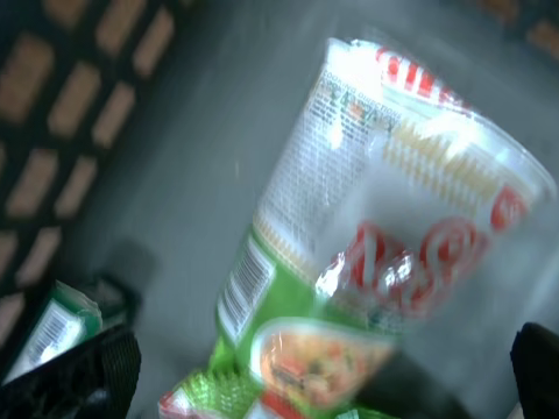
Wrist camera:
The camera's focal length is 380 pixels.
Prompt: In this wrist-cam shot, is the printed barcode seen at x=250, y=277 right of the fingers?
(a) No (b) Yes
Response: (a) No

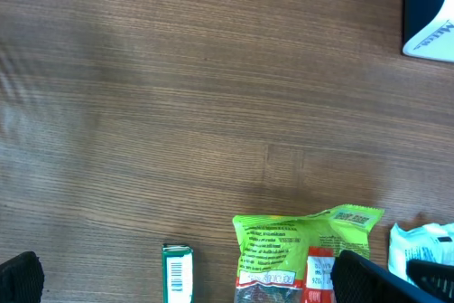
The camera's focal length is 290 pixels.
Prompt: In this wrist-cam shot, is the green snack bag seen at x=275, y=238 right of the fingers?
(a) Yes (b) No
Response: (a) Yes

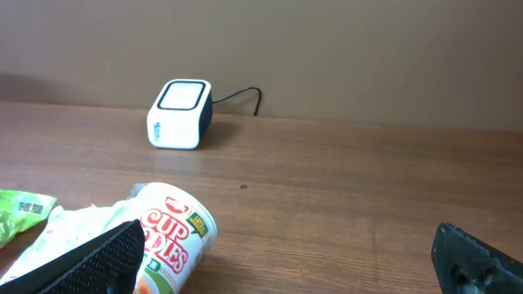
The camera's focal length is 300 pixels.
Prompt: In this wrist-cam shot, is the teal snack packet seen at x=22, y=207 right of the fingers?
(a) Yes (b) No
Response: (b) No

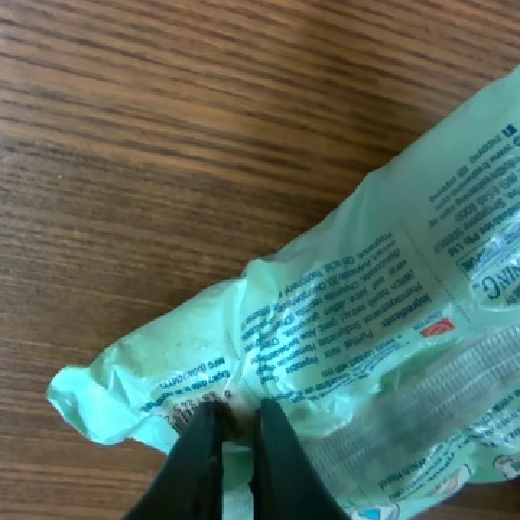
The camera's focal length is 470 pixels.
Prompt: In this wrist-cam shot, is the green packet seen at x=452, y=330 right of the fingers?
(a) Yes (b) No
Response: (a) Yes

